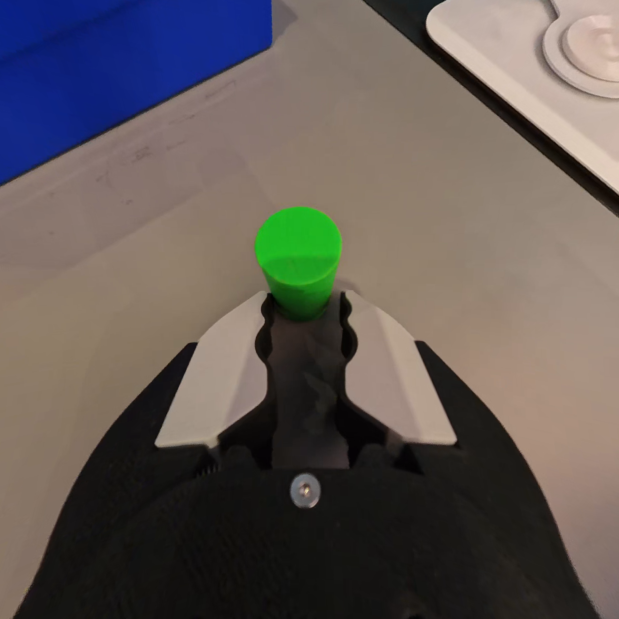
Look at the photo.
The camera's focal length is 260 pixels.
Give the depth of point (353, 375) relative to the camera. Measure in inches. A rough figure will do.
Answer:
3
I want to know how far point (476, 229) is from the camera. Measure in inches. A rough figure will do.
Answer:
6
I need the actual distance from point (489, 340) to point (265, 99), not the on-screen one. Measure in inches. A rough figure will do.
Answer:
9
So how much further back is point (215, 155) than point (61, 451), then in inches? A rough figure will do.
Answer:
2
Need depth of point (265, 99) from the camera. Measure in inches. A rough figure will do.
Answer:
7
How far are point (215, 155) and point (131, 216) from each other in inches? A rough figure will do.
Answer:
3
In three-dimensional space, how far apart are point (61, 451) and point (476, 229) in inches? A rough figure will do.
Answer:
10
